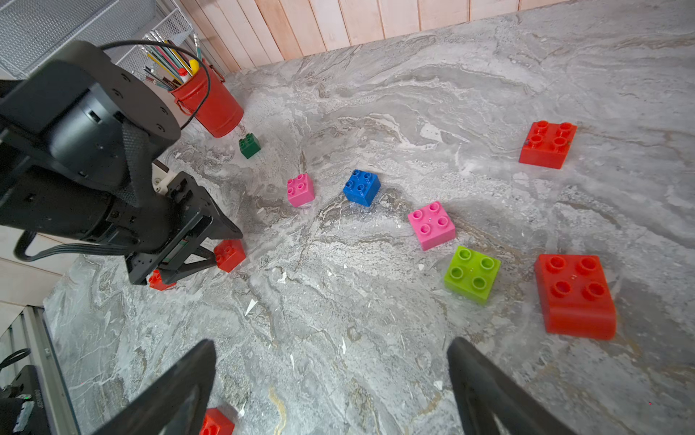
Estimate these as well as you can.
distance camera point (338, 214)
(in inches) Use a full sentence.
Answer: Relative to the camera, point (338, 214) sits at a depth of 12.0 inches.
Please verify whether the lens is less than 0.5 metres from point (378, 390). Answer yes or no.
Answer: Yes
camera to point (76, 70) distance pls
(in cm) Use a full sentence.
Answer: The distance between the lens and point (76, 70) is 13.8 centimetres.
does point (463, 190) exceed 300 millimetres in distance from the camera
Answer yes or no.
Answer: No
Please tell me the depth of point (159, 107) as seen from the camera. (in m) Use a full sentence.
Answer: Point (159, 107) is at a depth of 0.180 metres.
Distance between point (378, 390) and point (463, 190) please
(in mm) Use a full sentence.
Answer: distance from point (378, 390) to point (463, 190) is roughly 193 millimetres
